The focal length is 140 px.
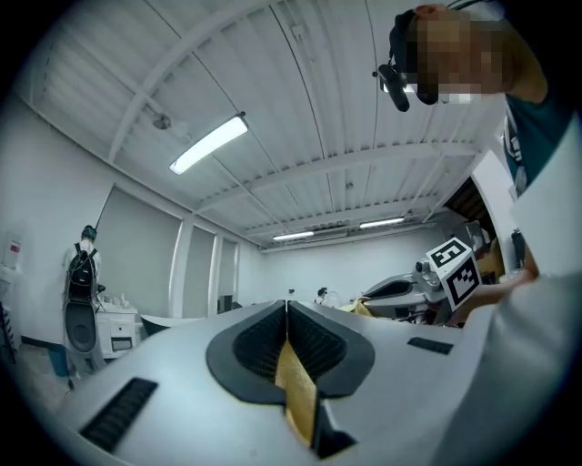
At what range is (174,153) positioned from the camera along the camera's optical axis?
4.934 ft

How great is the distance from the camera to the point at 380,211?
3118mm

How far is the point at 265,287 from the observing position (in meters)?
5.200

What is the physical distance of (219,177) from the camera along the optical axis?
6.982ft

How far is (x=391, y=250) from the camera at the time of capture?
409.8 centimetres

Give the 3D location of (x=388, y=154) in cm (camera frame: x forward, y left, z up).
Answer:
(156.0, -142.5, 111.9)

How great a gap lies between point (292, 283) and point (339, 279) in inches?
67.84

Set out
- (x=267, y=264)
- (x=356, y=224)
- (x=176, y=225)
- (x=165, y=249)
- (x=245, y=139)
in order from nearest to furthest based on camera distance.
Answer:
(x=245, y=139), (x=165, y=249), (x=176, y=225), (x=356, y=224), (x=267, y=264)

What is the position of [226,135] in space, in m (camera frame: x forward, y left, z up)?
(1.122, 0.619, 0.960)

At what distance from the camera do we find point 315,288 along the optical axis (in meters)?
4.626

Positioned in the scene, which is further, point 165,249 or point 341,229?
point 341,229

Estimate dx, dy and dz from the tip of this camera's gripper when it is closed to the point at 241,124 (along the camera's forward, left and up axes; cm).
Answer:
(92.8, 45.2, 105.2)

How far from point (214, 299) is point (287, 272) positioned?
2.821 metres

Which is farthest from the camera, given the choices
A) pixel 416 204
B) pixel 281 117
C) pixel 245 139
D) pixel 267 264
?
pixel 267 264

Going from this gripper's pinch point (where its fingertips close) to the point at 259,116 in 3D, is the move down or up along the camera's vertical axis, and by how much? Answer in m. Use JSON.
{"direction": "up", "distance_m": 1.358}

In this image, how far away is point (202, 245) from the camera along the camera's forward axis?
3.138 meters

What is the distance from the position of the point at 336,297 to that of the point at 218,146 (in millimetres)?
4781

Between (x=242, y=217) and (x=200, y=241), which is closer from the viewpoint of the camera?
(x=200, y=241)

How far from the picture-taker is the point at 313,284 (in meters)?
4.689

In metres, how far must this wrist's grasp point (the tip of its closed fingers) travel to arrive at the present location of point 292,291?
5.199

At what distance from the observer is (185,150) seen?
1.215m

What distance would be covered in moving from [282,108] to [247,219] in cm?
296.0

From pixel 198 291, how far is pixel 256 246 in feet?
9.001

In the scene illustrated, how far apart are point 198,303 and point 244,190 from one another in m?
2.777

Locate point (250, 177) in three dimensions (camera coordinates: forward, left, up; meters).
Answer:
(2.205, 0.666, 0.942)

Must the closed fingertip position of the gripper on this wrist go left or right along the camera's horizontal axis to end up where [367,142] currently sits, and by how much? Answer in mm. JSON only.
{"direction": "right", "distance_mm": 1099}
